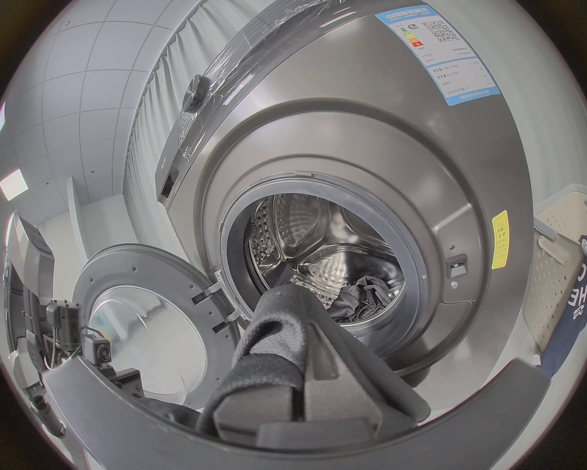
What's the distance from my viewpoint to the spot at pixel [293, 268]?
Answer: Maybe 592 millimeters.
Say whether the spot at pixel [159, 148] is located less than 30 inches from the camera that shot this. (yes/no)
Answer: No.
